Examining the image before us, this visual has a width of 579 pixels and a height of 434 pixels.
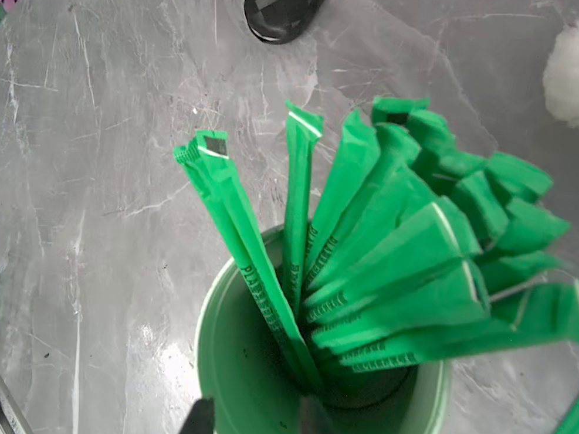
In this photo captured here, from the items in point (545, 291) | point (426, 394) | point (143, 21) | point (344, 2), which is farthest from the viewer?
point (143, 21)

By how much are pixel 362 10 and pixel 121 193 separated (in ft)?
0.897

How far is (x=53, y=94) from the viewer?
1.339ft

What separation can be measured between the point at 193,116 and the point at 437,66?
8.46 inches

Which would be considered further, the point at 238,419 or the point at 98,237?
the point at 98,237

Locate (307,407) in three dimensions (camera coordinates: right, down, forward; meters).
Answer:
(0.003, 0.039, 0.091)

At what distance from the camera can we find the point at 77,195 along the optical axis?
379mm

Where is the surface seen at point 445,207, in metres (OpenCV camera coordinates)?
(0.038, -0.002, 0.104)

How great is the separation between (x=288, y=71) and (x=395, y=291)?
0.267 metres

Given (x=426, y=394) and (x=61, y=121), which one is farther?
(x=61, y=121)

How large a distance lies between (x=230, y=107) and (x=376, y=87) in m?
0.129

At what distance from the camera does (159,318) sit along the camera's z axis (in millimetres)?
341

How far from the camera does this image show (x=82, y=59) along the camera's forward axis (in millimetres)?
408

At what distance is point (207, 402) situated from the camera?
90 mm

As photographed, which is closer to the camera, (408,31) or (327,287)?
(327,287)

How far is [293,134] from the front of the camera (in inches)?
5.06

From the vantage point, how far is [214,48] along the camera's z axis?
37.6 centimetres

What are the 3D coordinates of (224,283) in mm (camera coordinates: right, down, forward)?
(-30, 28, 177)

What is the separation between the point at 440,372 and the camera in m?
0.162

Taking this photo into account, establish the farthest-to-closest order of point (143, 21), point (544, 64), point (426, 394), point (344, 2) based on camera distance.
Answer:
point (143, 21)
point (344, 2)
point (544, 64)
point (426, 394)

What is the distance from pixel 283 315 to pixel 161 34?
1.070 ft

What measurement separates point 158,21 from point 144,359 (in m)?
0.315

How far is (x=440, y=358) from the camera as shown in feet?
0.474
